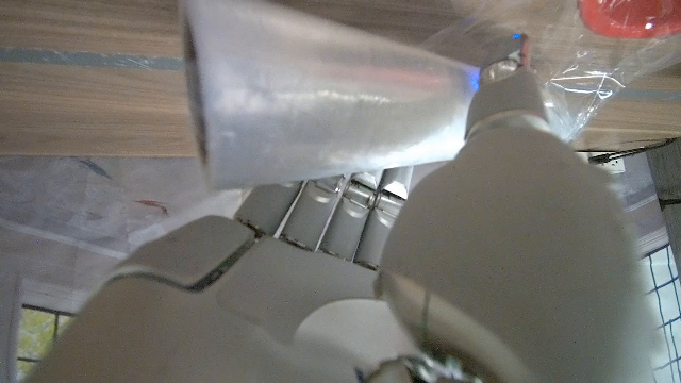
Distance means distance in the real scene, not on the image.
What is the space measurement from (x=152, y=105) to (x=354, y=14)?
10.09 inches

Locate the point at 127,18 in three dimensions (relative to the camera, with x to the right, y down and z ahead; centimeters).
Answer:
(-15.7, -12.1, 17.1)

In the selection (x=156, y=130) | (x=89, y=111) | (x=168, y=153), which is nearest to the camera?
(x=89, y=111)

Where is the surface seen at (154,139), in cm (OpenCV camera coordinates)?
(-29.3, -8.5, 36.5)

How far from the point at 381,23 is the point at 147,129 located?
0.341m

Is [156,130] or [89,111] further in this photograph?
[156,130]

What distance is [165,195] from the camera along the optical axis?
429 mm

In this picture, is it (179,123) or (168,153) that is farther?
(168,153)

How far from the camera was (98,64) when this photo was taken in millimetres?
211

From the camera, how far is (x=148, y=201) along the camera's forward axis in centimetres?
42.2

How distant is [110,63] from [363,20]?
22.6 centimetres

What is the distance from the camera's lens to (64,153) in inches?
15.57

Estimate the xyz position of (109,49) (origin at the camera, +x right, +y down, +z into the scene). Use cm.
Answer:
(-19.6, -11.6, 19.7)

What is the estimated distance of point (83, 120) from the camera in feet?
0.988

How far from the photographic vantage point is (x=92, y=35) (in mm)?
184

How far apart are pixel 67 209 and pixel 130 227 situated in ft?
0.335

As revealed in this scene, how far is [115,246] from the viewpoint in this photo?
0.404 metres

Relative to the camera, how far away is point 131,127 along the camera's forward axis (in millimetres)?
323

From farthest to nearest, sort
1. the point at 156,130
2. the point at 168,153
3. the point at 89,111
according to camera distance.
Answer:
the point at 168,153 > the point at 156,130 > the point at 89,111

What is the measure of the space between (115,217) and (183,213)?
107 millimetres

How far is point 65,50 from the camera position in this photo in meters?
0.196

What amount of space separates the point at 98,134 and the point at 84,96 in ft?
0.370

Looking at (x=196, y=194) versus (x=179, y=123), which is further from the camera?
(x=196, y=194)
